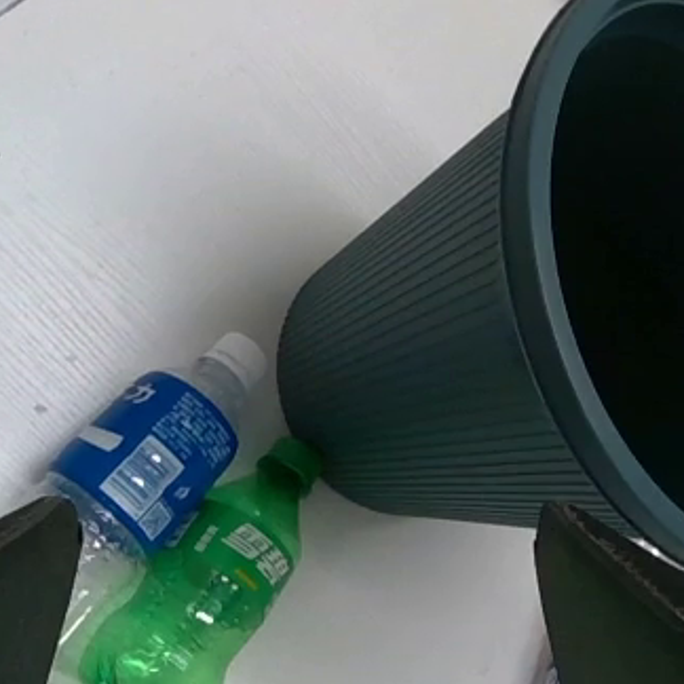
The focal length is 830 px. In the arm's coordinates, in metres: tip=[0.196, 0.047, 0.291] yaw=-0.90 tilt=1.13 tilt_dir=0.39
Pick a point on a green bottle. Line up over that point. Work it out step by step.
Green bottle: at (159, 659)
Spot straight below the gripper: (23, 547)
Gap right in the picture ~ 0.048 m
Gap up in the picture ~ -0.049 m
Picture right, in the arm's axes = (cos(yaw), sin(yaw)) = (cos(-0.90), sin(-0.90)) = (0.622, -0.783)
Picture up, in the arm's axes = (-sin(yaw), cos(yaw)) = (0.783, 0.622)
Move = gap right * picture right + gap up * picture up = 0.048 * (0.622, -0.783) + (-0.049) * (0.783, 0.622) = (-0.009, -0.068) m
New position = tip + move = (0.196, 0.047) + (-0.009, -0.068) = (0.187, -0.021) m
Length of the move = sqrt((-0.009)**2 + (-0.068)**2) = 0.069 m
Lined up already (within 0.02 m)? 0.069 >= 0.02, so no
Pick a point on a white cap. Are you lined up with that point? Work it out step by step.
White cap: at (237, 353)
Spot straight below the gripper: (23, 547)
Gap right in the picture ~ 0.089 m
Gap up in the picture ~ 0.096 m
Picture right, in the arm's axes = (cos(yaw), sin(yaw)) = (cos(-0.90), sin(-0.90)) = (0.622, -0.783)
Picture up, in the arm's axes = (-sin(yaw), cos(yaw)) = (0.783, 0.622)
Move = gap right * picture right + gap up * picture up = 0.089 * (0.622, -0.783) + 0.096 * (0.783, 0.622) = (0.131, -0.010) m
New position = tip + move = (0.196, 0.047) + (0.131, -0.010) = (0.327, 0.037) m
Length of the move = sqrt(0.131**2 + (-0.010)**2) = 0.131 m
Lined up (within 0.02 m)? 0.131 >= 0.02, so no
